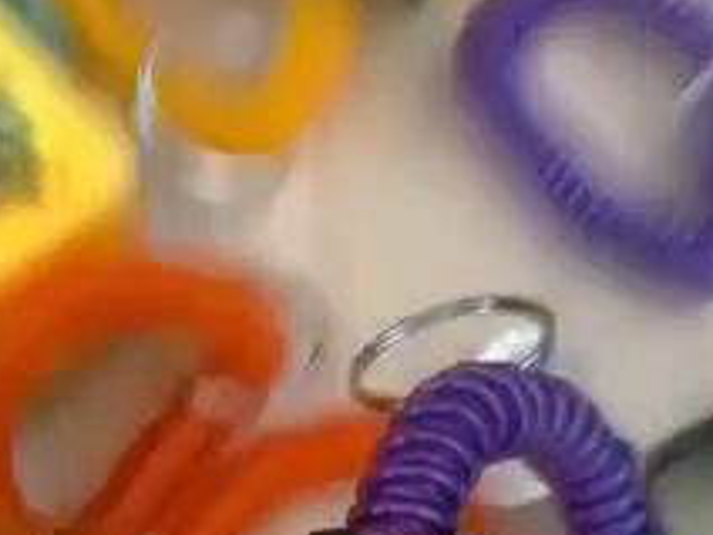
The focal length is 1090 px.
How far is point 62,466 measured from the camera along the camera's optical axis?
0.458 feet

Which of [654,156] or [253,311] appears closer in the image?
[253,311]

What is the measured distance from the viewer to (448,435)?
0.346 ft

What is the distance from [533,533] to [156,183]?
0.070 m

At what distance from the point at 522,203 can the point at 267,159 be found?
0.037 m

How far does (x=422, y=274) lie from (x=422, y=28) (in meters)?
0.038

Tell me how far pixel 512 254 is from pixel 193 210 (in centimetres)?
4.5

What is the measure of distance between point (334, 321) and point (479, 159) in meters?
0.032

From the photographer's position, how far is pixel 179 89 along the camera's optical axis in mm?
157

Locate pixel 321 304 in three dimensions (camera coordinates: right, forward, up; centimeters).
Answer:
(-0.5, 15.1, -0.5)

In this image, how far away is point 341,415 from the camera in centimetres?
14.1

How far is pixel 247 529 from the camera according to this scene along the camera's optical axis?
13.3cm

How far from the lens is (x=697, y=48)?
0.167 metres

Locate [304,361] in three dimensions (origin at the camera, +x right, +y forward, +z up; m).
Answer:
(-0.007, 0.148, -0.013)

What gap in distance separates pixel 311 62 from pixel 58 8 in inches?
1.47

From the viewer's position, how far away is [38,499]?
13.8 centimetres

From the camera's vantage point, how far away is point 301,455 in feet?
0.440

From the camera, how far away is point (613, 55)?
0.546 ft

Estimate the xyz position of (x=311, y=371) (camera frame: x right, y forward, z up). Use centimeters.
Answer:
(-0.6, 14.8, -1.4)
